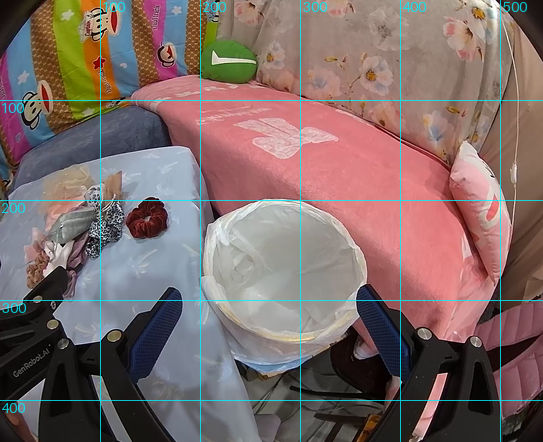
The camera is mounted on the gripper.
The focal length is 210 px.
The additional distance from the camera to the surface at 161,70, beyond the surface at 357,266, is 20.9 inches.
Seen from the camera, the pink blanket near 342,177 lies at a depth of 17.5 inches.
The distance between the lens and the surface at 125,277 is 9.7 inches.
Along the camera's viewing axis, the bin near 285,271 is 19.3 inches out.
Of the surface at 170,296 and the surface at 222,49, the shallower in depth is the surface at 170,296.
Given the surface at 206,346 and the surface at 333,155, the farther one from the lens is the surface at 333,155.
